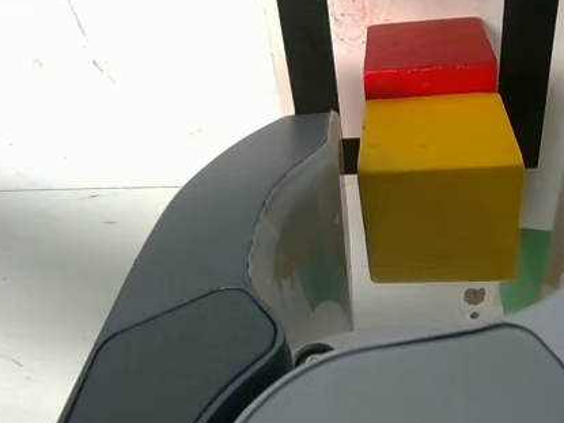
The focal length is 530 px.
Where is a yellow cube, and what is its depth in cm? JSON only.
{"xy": [439, 157], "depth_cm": 13.1}
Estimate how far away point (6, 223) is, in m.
0.268
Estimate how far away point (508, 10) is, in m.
0.184
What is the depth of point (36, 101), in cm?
22.4
